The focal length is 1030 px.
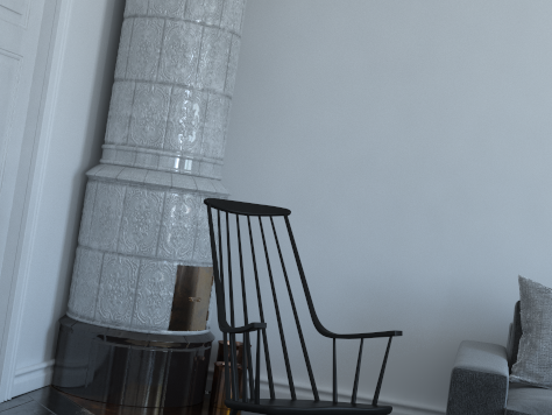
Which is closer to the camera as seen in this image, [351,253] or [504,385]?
[504,385]

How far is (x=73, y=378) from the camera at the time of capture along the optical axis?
4900 mm

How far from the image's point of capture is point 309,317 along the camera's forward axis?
5.35 meters

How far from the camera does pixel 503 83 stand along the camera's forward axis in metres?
5.17

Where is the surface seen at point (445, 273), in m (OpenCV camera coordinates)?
(0.86, 0.33, 5.21)

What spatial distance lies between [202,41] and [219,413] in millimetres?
1767

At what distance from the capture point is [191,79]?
193 inches

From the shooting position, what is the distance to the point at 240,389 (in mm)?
5070

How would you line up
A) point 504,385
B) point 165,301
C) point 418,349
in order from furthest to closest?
point 418,349 > point 165,301 > point 504,385

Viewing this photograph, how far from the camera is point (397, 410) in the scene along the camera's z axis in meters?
5.23

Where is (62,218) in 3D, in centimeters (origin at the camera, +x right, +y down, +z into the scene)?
(-102, 5, 496)

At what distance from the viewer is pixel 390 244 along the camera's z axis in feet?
17.3

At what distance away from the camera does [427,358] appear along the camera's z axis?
5.22 meters

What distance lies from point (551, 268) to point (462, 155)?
71cm

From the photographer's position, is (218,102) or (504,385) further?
(218,102)

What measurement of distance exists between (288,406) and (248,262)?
7.00 feet

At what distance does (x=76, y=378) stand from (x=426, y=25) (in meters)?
2.46

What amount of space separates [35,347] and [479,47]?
8.64 ft

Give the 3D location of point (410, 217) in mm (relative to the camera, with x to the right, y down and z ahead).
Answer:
(690, 49, 5252)

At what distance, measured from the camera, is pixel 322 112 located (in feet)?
17.6

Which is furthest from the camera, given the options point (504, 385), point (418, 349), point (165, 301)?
point (418, 349)

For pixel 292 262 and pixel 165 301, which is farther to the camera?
pixel 292 262

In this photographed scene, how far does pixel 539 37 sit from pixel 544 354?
1.67m
